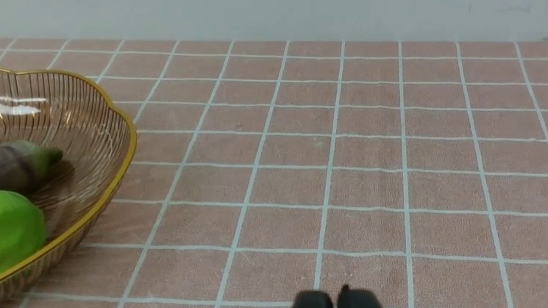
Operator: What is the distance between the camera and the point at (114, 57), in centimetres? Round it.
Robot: The depth is 58 centimetres.
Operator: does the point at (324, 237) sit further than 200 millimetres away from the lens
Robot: Yes
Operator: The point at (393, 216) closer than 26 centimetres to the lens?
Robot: No
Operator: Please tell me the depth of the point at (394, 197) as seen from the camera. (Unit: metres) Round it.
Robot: Depth: 0.41 metres.
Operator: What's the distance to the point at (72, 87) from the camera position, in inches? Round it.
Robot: Depth: 18 inches.
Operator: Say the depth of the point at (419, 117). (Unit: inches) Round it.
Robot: About 19 inches from the camera.
